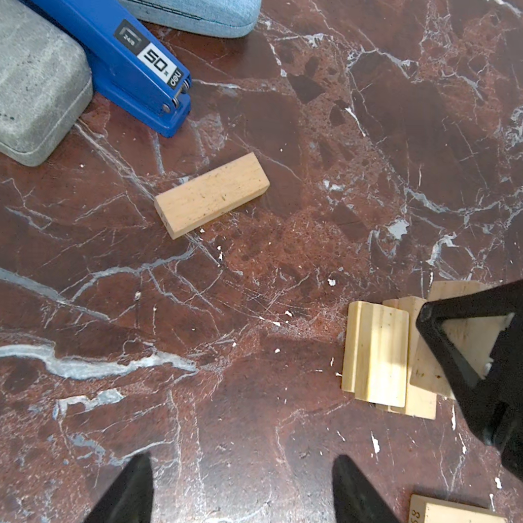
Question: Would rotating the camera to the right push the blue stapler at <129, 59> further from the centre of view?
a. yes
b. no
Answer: a

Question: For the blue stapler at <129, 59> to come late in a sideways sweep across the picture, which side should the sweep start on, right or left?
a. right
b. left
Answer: a

